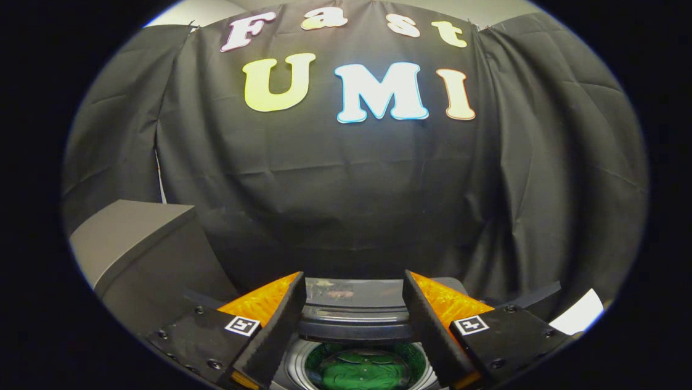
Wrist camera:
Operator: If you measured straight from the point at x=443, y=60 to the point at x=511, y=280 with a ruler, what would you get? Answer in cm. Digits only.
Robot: 117.5
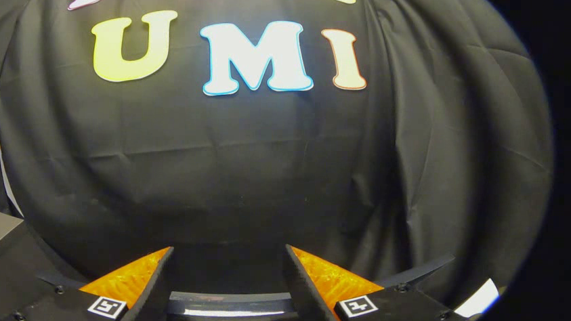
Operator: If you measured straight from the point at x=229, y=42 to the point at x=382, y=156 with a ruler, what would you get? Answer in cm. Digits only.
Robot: 72.5
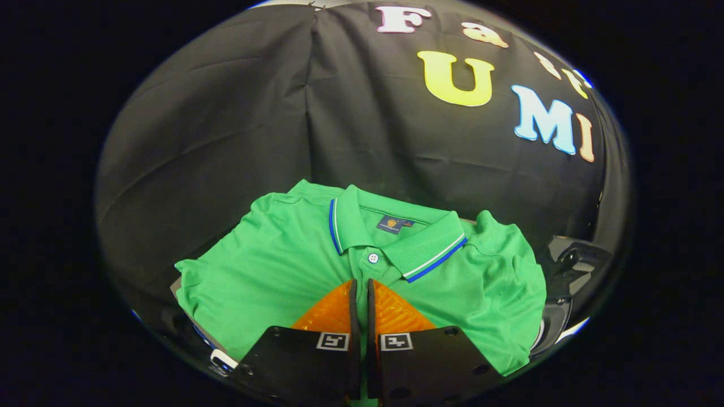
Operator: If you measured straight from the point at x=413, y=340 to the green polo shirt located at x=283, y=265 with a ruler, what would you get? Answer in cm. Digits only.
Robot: 15.3
